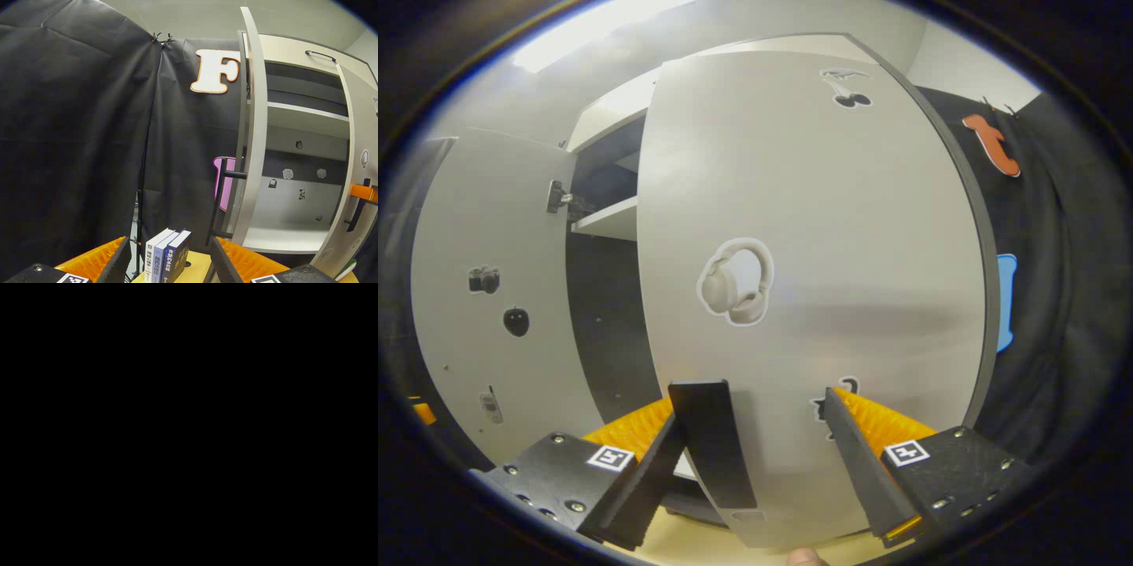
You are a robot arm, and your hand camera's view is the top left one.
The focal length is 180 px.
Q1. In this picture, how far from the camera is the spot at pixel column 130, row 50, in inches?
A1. 24.1 in

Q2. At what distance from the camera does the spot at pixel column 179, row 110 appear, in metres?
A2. 0.791 m

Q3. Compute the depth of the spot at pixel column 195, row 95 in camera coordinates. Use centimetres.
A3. 77.5 cm

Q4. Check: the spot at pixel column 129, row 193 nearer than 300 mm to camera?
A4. No

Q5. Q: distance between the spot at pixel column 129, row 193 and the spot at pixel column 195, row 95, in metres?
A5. 0.566 m

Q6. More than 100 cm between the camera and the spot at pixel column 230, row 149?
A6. No

